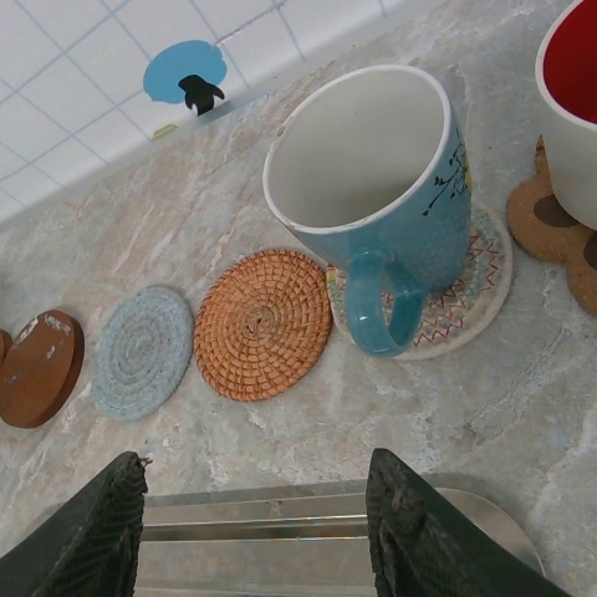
Measured from the gripper's fingertips, the closer of the brown coaster @ (263, 322) and the grey-blue coaster @ (144, 351) is the brown coaster.
Pushing the brown coaster @ (263, 322) to the red-lined cup @ (586, 61) moves it, in depth from the camera, closer
Moving the pale blue cup @ (366, 173) over to the grey-blue coaster @ (144, 351) requires a horizontal shift in the frame to the left.
The horizontal direction the red-lined cup @ (586, 61) must move in the image to reach the pale blue cup @ (366, 173) is left.
The pale blue cup @ (366, 173) is the target; the vertical direction the brown coaster @ (263, 322) needs to travel in the image is up.
toward the pale blue cup @ (366, 173), the camera-relative depth direction for the grey-blue coaster @ (144, 351): closer
Vertical direction in the photo, the grey-blue coaster @ (144, 351) to the red-lined cup @ (586, 61): up.
